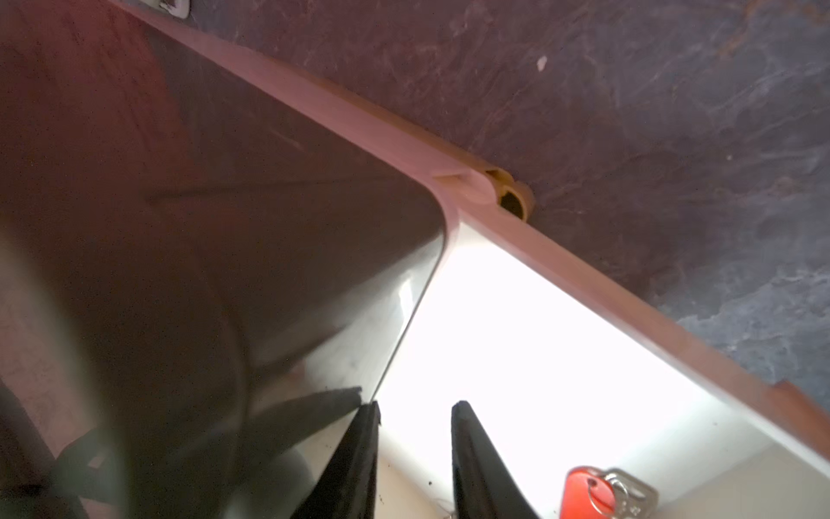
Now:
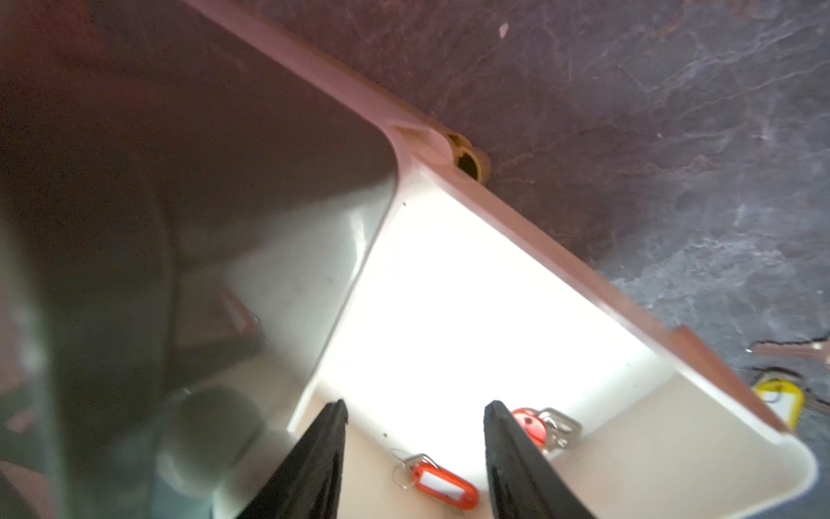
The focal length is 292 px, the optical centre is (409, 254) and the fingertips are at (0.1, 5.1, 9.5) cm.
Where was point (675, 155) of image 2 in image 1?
[752, 178]
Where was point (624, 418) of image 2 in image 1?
[714, 488]
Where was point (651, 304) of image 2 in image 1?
[734, 346]
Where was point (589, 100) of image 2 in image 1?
[642, 125]
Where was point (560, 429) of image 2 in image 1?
[632, 494]
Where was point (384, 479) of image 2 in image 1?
out of view
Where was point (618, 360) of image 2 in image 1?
[699, 418]
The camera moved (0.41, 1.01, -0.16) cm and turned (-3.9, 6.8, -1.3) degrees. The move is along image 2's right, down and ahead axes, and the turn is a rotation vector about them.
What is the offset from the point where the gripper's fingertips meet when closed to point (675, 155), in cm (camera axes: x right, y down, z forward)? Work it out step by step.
Same point in image 1: (752, 178)
Lens distortion: small, but non-square pixels can throw off triangulation
Depth: about 17.3 cm
Right of the camera: about 15.8 cm
Down from the camera: about -5.4 cm
From the fingertips = (right, down, depth) - fingertips = (15.8, -5.4, 17.3) - (0.1, 5.1, 9.5) = (15.7, -10.5, 7.8) cm
Would closing now pinch that exact spot? no
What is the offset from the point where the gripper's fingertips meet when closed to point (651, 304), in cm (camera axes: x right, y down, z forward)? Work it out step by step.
Same point in image 1: (734, 346)
Lens distortion: small, but non-square pixels can throw off triangulation
Depth: about 20.0 cm
Right of the camera: about 16.6 cm
Down from the camera: about 3.2 cm
From the fingertips = (right, down, depth) - fingertips = (16.6, 3.2, 20.0) - (0.1, 5.1, 9.5) = (16.5, -1.9, 10.5) cm
Would closing now pinch that exact spot? no
